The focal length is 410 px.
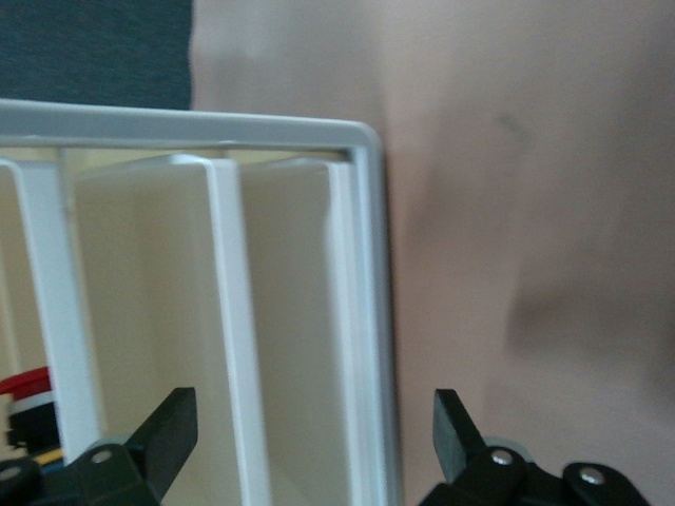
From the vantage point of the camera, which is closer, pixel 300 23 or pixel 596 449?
pixel 596 449

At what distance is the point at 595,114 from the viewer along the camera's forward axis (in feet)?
0.443

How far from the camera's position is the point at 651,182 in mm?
124

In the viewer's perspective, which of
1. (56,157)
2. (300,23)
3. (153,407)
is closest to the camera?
(56,157)

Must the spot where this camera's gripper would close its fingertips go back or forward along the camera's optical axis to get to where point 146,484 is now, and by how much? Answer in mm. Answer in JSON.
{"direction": "back", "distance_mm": 75}

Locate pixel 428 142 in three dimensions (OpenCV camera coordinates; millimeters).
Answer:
(43, -56, 200)

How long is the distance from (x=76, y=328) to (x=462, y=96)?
0.601 feet

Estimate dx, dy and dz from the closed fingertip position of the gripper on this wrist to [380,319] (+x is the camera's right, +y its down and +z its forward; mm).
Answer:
(33, -27, 69)

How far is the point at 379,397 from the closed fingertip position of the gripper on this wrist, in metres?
0.082

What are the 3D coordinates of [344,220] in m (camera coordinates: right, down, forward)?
(0.002, -0.020, 0.224)

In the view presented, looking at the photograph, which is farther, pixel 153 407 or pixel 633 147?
pixel 153 407

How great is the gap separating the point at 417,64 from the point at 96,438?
21.4 centimetres

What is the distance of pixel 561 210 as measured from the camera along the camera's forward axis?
0.148 m

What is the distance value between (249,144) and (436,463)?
0.624 feet

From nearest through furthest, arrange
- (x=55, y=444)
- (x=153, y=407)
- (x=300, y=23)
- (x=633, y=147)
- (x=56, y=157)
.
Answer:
(x=633, y=147) < (x=56, y=157) < (x=55, y=444) < (x=300, y=23) < (x=153, y=407)

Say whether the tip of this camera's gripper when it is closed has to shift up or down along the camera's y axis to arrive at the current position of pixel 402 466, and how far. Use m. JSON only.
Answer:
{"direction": "down", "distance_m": 0.064}

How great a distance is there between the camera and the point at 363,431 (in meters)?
0.236

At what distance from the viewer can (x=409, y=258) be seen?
8.66 inches

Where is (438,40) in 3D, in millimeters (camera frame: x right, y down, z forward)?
(45, -100, 188)

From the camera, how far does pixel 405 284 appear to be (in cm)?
22.5

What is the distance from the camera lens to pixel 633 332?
0.132 meters

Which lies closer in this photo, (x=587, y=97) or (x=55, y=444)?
(x=587, y=97)

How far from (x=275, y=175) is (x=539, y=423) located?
20.2cm

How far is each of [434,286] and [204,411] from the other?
0.651 ft

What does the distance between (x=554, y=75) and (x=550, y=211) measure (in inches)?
1.91

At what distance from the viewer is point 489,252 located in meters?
0.176

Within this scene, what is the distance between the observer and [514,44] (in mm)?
156
